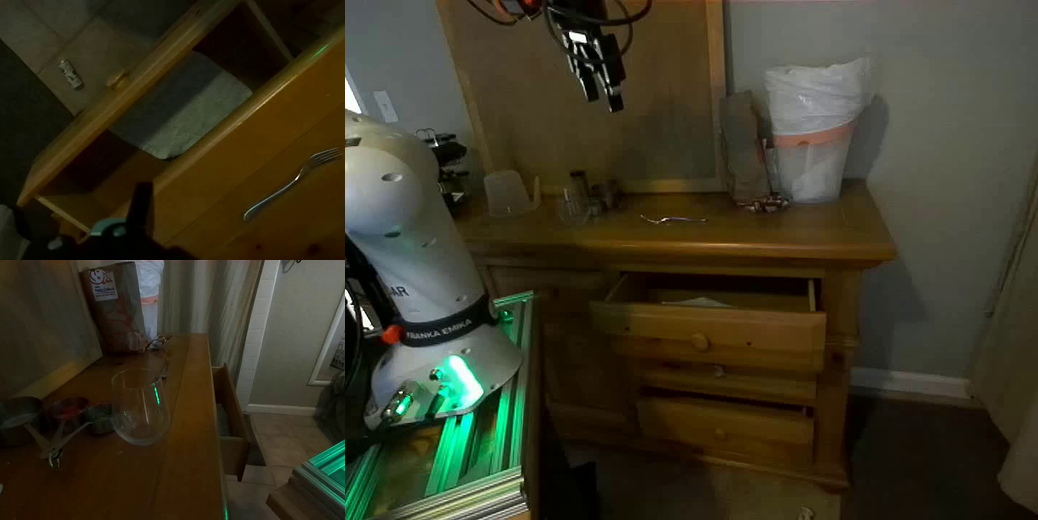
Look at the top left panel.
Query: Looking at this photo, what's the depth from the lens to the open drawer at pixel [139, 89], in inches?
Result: The open drawer at pixel [139, 89] sits about 22.5 in away.
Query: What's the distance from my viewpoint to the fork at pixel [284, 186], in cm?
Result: 54.8 cm from the camera.
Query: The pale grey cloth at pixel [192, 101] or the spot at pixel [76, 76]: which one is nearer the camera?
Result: Closer: the pale grey cloth at pixel [192, 101]
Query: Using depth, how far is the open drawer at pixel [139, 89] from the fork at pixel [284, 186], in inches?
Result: 10.6 in or so.
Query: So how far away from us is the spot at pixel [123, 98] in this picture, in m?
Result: It's about 0.576 m away.
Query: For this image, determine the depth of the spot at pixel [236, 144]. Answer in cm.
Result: Roughly 50.6 cm from the viewpoint.
